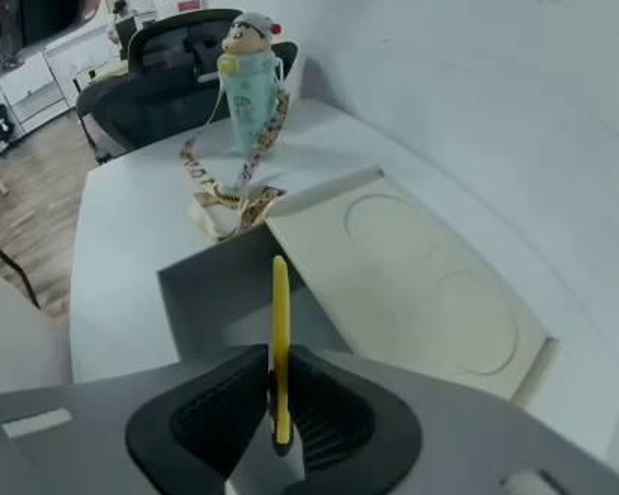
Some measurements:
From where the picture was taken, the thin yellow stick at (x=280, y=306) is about 108 mm away.
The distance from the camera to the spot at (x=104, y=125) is 318 mm.
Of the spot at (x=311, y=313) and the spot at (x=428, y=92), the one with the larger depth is the spot at (x=428, y=92).
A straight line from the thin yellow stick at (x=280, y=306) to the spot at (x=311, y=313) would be 113 mm long.
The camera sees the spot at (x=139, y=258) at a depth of 238 mm.
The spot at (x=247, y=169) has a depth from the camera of 315 mm.
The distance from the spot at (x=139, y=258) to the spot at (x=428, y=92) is 505 mm.
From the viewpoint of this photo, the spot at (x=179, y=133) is 440 mm away.
